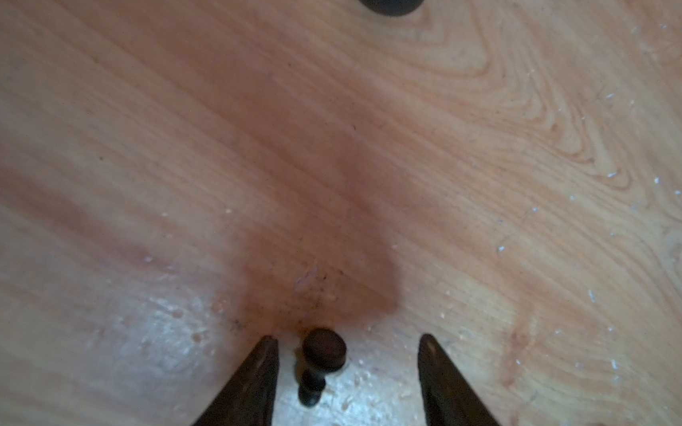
**From this vantage point, how far off is the point at 198,358?**
92 millimetres

**So how far away from us is the point at 382,175 in this picture?**
103 millimetres

**I want the one farther from the camera, the point at 523,414 or the point at 171,184.**
the point at 523,414

**Estimate the real-world distance between the point at 139,295 and the point at 198,358.**
27 millimetres

